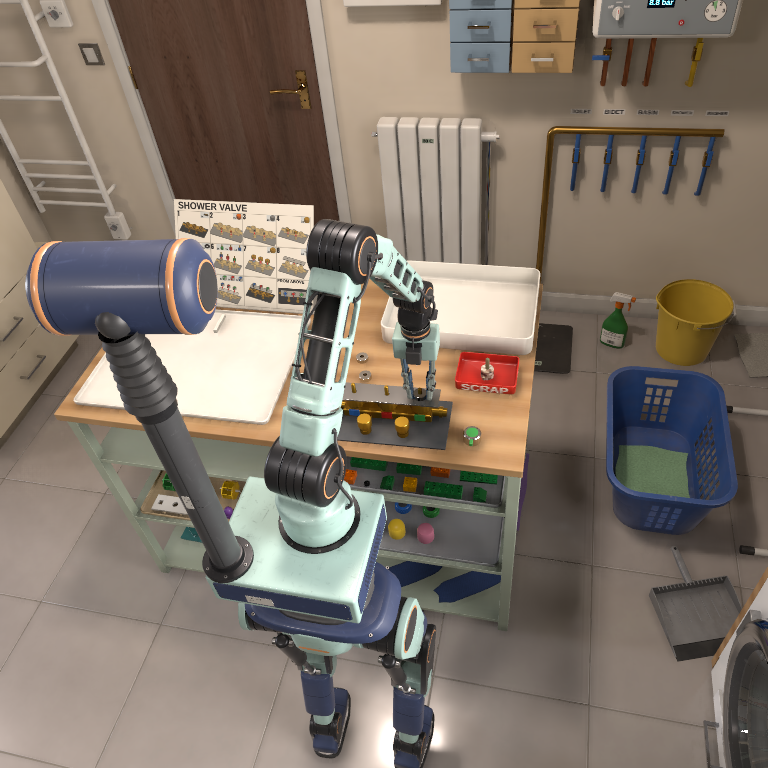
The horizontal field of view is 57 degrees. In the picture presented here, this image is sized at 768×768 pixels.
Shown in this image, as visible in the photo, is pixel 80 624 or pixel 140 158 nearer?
pixel 80 624

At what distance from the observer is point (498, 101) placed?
258.1 cm

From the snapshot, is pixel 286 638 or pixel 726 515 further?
pixel 726 515

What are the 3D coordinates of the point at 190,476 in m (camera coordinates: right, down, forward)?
(-0.281, 0.134, 1.017)

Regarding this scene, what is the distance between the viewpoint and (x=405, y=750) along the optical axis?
73.48 inches

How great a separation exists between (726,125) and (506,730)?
7.000 feet

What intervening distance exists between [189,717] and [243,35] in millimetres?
2357

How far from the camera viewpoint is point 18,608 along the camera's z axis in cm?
238.3

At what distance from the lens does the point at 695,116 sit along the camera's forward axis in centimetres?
246.7

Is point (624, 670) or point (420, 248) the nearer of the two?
point (624, 670)

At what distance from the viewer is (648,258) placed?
2.915 meters

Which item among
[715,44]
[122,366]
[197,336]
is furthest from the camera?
[715,44]

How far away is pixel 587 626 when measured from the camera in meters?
2.168

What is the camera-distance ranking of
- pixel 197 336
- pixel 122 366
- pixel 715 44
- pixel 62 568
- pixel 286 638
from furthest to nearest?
pixel 62 568, pixel 715 44, pixel 197 336, pixel 286 638, pixel 122 366

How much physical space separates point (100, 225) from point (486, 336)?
244.5 cm

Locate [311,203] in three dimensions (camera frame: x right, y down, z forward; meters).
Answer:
(-0.320, -0.797, 3.089)

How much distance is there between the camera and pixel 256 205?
6.392ft

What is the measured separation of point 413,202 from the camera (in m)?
2.849

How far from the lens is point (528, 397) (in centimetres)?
171.0

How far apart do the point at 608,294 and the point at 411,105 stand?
3.892 ft

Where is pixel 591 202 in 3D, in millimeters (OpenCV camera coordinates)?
(827, -724, 2790)

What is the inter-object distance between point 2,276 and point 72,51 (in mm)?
950

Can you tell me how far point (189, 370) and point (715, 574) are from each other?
1755 mm
